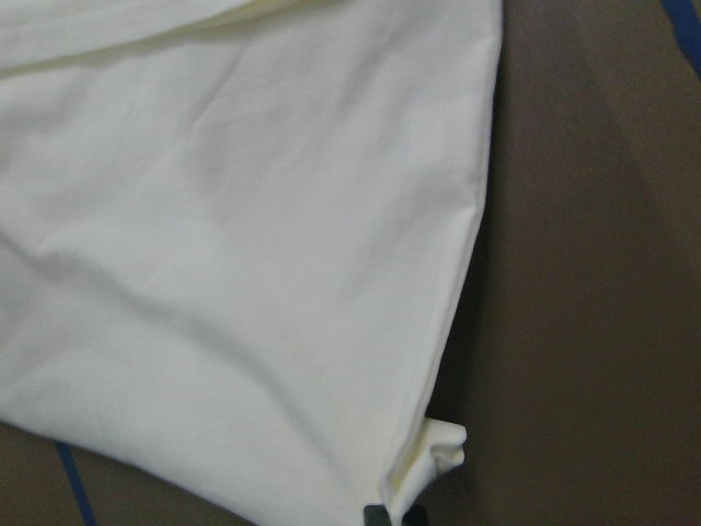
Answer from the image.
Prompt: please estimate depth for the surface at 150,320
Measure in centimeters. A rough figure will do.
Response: 28

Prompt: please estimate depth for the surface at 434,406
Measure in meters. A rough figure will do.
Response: 0.25

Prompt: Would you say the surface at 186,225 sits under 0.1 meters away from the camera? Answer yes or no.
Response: no

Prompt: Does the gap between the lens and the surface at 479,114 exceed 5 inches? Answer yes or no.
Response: yes

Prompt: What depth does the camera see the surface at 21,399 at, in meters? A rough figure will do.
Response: 0.32

